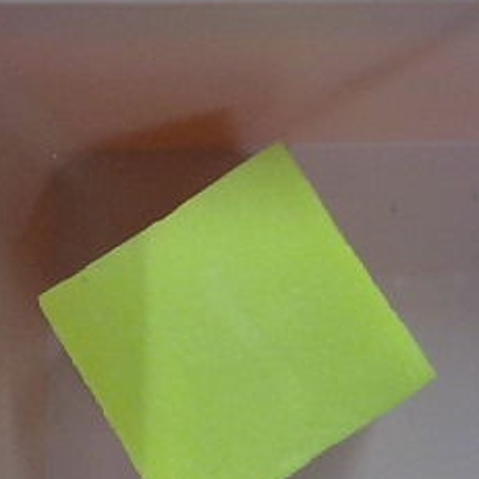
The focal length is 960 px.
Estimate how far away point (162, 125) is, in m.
0.251
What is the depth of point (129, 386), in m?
0.204
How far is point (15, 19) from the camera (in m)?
0.181
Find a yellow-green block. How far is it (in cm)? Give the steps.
Position in the image: (235, 341)
Opposite edges: (110, 422), (357, 258)
Size in pixels = sqrt((357 - 110)^2 + (422 - 258)^2) = 296 px
Physical size ≈ 6.3 cm
Distance = focal length * physical size / size in pixels = 960 * 6.3 / 296 = 20.4 cm
